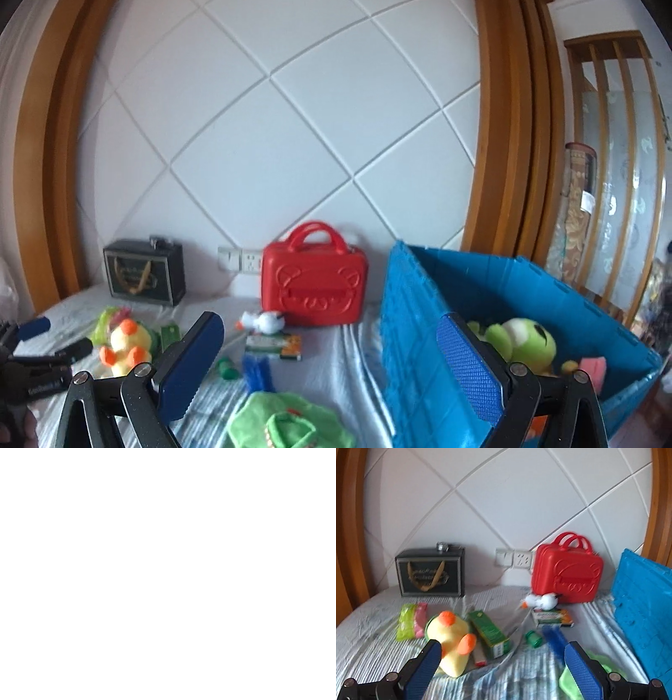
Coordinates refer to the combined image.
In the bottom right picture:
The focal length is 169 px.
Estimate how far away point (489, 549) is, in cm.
69.2
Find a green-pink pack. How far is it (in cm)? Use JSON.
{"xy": [410, 621], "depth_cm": 44.6}
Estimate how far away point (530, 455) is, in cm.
50.3
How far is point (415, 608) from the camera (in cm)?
49.2
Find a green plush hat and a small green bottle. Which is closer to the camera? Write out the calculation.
Green plush hat: pixel (571, 686), depth: about 31.7 cm
Small green bottle: pixel (534, 639), depth: about 45.1 cm
Compare the depths: 31.7 < 45.1
Closer to the camera: green plush hat
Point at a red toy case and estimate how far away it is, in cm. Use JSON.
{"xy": [567, 571], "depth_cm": 59.0}
